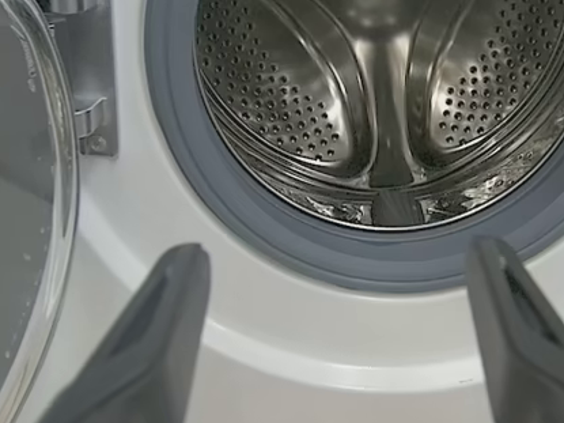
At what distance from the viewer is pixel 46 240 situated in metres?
0.290

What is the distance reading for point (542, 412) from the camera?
0.078m

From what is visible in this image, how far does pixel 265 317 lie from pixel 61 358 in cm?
14.3

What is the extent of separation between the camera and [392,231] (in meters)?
0.503

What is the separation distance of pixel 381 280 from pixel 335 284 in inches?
1.30

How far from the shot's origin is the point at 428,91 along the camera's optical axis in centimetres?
72.4

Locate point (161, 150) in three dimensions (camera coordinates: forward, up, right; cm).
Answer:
(43.5, 3.9, -7.7)

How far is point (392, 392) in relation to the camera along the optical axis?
0.508 meters

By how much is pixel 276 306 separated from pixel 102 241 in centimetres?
12.8

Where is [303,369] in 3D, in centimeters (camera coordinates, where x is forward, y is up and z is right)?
(50.9, -11.4, 1.5)

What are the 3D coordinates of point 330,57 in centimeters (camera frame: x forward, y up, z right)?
(71.6, 16.6, 5.0)

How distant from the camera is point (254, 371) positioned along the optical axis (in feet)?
1.647

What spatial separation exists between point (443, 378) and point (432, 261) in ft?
0.309

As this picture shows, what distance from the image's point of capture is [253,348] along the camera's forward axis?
0.504 meters

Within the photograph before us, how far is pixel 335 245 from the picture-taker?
0.492 metres

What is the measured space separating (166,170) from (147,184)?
0.016m

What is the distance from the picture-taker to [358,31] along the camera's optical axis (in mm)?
698
